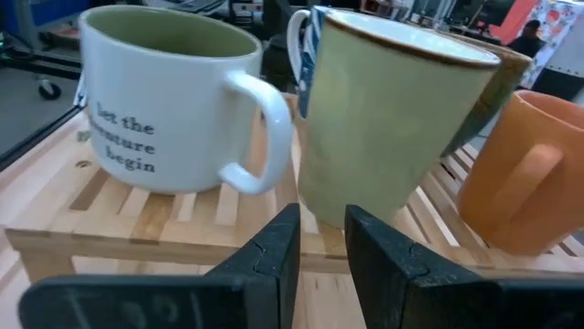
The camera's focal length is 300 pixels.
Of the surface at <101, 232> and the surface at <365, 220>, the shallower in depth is the surface at <365, 220>.
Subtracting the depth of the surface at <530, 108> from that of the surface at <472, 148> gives twenty centimetres.
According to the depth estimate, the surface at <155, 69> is fourteen centimetres from the camera.
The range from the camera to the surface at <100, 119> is sixteen centimetres.
